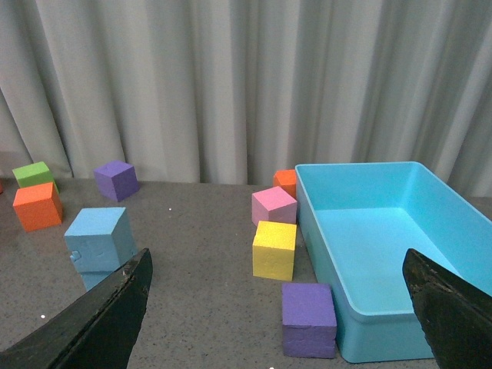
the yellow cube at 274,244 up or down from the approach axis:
down
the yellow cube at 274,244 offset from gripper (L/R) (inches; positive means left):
-1.2
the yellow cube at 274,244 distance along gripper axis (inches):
10.3
